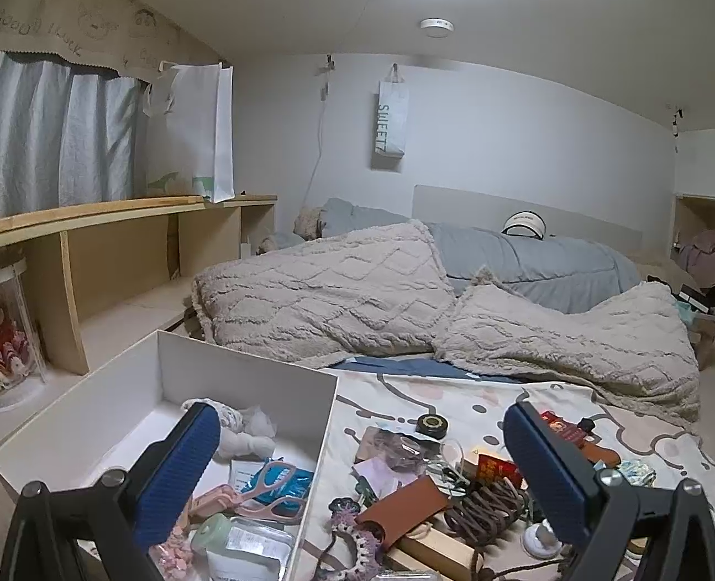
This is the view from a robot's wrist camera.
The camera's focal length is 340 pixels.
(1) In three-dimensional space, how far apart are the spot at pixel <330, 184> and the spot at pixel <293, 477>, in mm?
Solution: 1172
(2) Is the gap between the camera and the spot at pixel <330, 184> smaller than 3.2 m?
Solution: Yes
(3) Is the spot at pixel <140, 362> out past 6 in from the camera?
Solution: Yes
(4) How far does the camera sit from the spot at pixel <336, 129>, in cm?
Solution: 125.4
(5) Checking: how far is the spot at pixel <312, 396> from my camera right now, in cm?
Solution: 40.2
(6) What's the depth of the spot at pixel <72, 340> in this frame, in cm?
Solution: 41.0
